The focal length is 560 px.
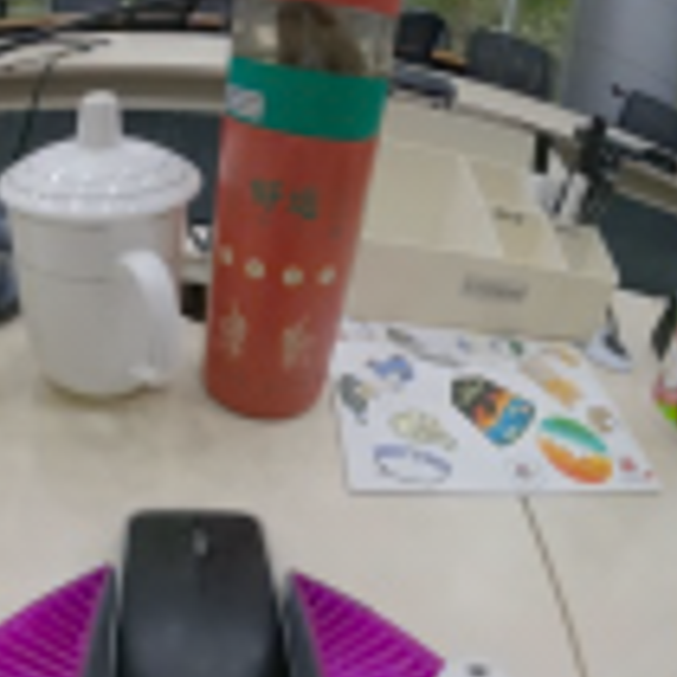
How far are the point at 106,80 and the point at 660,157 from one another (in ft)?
5.509

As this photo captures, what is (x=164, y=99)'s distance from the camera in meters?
1.258

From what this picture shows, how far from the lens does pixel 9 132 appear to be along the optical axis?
133.3 cm

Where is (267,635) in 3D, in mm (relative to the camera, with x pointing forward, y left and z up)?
(135, 15, -79)

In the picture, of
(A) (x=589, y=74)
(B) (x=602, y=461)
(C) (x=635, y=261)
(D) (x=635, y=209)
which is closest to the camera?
(B) (x=602, y=461)

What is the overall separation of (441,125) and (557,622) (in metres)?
0.361

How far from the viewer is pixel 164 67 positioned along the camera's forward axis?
119.6 cm

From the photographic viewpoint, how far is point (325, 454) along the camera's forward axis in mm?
269

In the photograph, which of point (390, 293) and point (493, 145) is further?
point (493, 145)

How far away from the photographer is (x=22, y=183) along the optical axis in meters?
0.194

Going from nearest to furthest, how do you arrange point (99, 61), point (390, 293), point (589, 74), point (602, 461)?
1. point (602, 461)
2. point (390, 293)
3. point (99, 61)
4. point (589, 74)

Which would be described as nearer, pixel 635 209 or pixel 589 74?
pixel 635 209

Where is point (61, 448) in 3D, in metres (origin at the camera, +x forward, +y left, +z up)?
(0.230, 0.124, -0.050)

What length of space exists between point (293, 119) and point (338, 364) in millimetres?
162

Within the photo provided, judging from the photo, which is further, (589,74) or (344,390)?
(589,74)

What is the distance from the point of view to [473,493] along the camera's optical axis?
0.879 feet

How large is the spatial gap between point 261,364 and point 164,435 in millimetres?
57

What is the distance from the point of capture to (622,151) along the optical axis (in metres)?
1.497

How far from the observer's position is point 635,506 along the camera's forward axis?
0.285m

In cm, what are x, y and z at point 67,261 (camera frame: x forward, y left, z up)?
(20.0, 10.3, 3.1)

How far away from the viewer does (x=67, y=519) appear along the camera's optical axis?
201mm

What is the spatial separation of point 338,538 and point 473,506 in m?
0.073

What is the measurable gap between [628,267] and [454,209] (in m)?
2.251
